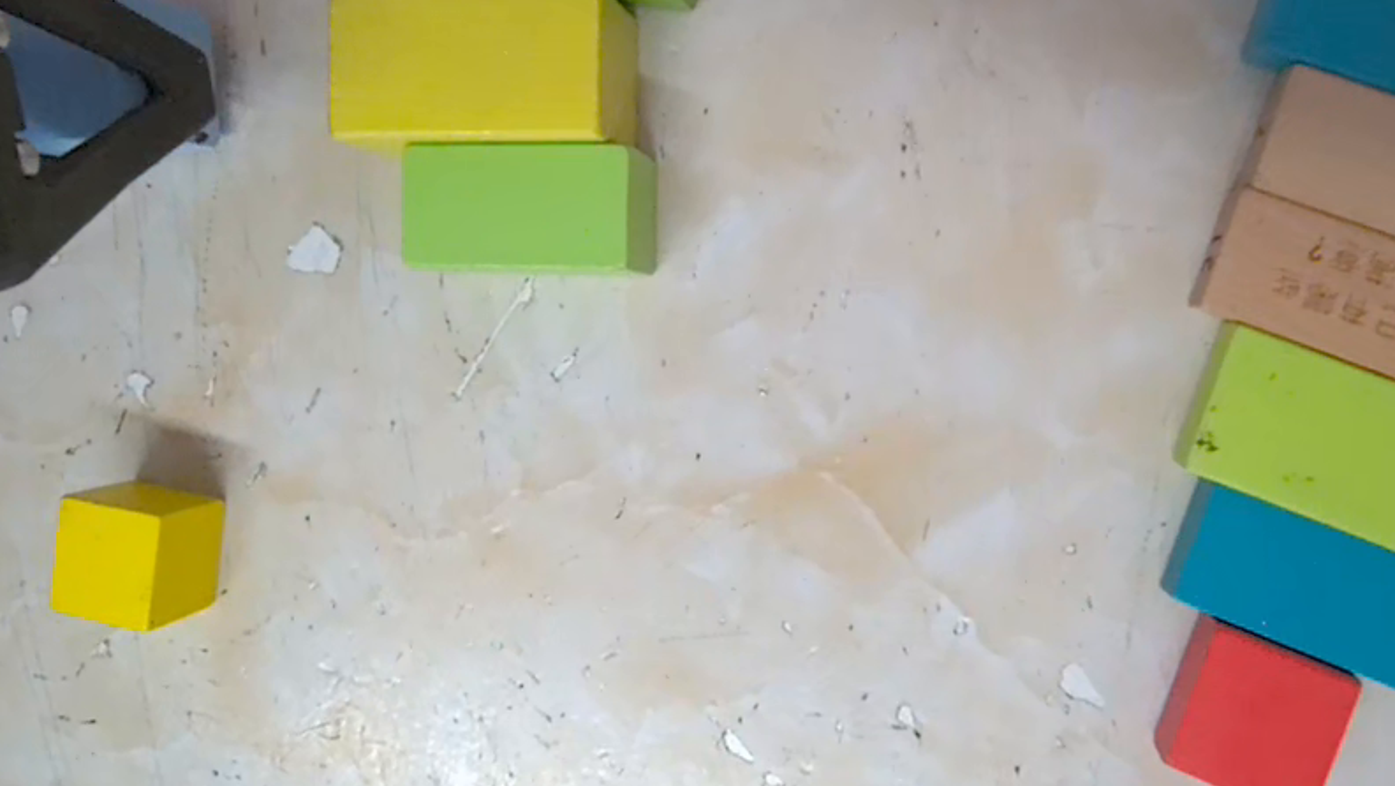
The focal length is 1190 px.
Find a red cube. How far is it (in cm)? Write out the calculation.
Location: (1258, 718)
Endpoints: (1172, 687), (1337, 753)
Size in the image = sqrt((1337 - 1172)**2 + (753 - 687)**2) = 178 px
True size ~ 3.4 cm
Depth = focal length * true size / size in the image = 1190 * 3.4 / 178 = 22.7 cm
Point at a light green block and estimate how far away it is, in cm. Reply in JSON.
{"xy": [1316, 437], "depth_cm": 23.7}
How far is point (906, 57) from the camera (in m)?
0.262
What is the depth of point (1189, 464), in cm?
24.2
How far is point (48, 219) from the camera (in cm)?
21.4
